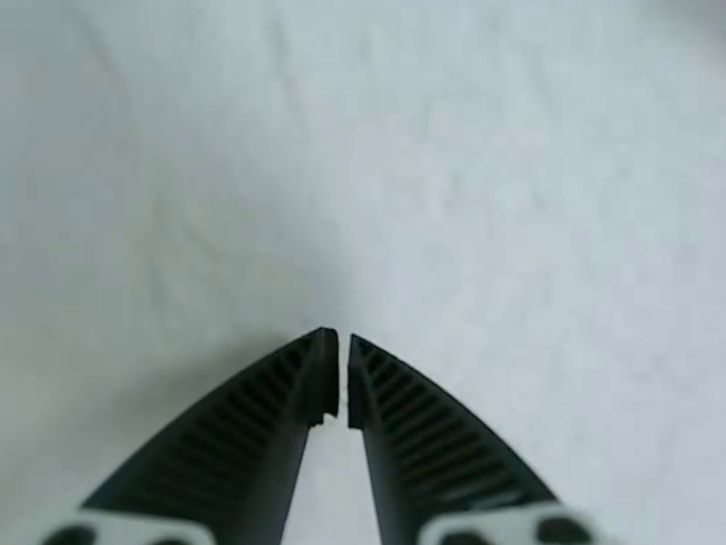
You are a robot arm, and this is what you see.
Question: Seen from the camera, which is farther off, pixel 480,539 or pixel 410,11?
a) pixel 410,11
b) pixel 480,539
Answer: a) pixel 410,11

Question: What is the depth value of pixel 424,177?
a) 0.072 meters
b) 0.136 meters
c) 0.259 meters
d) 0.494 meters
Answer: b) 0.136 meters

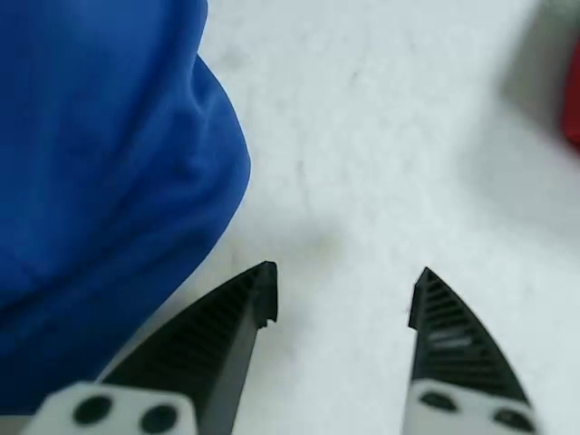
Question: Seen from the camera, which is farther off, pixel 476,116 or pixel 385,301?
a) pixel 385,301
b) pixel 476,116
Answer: b) pixel 476,116

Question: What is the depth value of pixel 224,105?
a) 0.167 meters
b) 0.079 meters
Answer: a) 0.167 meters

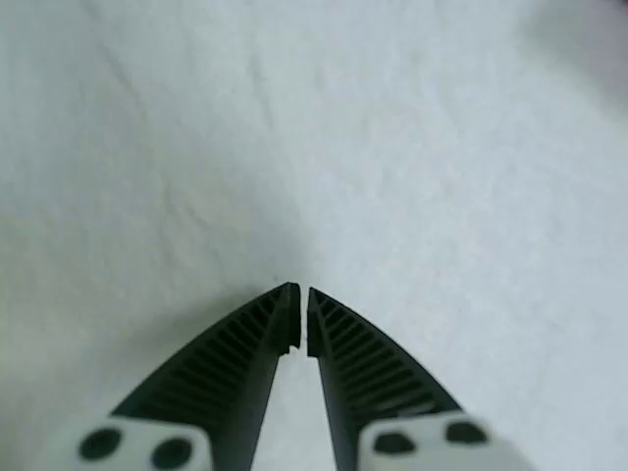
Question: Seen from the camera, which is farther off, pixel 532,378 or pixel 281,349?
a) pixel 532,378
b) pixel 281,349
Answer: a) pixel 532,378

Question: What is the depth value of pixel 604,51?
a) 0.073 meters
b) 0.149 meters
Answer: b) 0.149 meters

